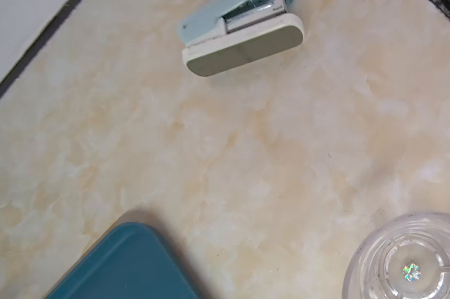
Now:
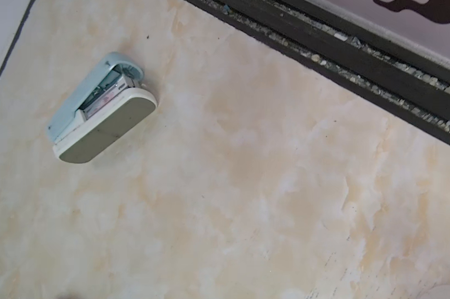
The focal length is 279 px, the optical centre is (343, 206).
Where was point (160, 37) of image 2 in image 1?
out of view
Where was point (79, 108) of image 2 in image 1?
[222, 17]
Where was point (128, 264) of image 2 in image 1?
[226, 199]
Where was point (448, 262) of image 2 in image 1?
out of view
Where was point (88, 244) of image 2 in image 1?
[185, 163]
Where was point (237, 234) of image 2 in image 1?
[359, 206]
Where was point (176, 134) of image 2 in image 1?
[315, 79]
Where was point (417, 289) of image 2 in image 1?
out of view
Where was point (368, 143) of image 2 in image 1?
out of view
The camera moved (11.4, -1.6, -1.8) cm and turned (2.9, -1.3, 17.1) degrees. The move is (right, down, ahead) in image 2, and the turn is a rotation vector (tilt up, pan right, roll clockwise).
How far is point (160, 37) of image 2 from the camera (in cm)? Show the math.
Same point in image 1: out of view, so can't triangulate
Depth by eye ≈ 28.1 cm
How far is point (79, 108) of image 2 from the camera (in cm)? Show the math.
Same point in image 1: (222, 17)
Lens distortion: small, but non-square pixels can throw off triangulation
Depth by eye ≈ 26.2 cm
